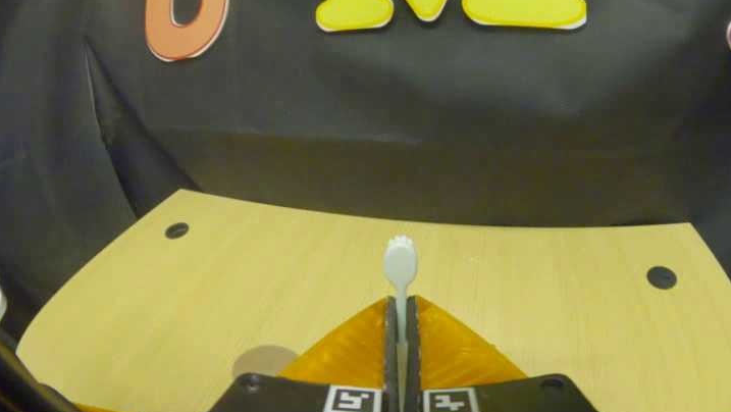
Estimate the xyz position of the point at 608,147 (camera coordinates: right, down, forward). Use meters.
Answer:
(0.313, -0.076, 0.334)

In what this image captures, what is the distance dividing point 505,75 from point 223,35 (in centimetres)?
44.8

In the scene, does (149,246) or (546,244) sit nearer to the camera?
(546,244)

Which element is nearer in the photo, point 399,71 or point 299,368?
point 299,368

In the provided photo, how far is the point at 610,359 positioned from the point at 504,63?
1.368 ft

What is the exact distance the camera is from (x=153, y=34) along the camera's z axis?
49.2 cm

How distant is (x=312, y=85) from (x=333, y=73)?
0.040 m

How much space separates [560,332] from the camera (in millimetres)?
305

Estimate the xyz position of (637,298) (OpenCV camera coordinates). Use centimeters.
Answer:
(34.0, 15.7, 30.0)

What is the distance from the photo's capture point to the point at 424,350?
0.103 metres

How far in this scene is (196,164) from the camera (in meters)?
0.634

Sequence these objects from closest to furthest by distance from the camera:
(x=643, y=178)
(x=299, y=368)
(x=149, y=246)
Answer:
(x=299, y=368), (x=643, y=178), (x=149, y=246)

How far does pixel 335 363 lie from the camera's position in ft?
0.318

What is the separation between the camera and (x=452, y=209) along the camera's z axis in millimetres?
490

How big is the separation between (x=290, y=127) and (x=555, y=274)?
45.6 cm

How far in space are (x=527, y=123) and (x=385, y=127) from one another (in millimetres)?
189

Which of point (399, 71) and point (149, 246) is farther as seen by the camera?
point (149, 246)

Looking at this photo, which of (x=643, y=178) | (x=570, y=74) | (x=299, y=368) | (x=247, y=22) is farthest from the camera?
(x=247, y=22)

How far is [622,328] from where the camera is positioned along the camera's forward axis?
0.275m

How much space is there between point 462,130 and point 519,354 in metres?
0.320

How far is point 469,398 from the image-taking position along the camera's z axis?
0.069 metres

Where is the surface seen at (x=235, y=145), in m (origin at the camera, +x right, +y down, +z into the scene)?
(-0.238, -0.115, 0.549)

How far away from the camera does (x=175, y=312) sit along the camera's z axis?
39.9 centimetres
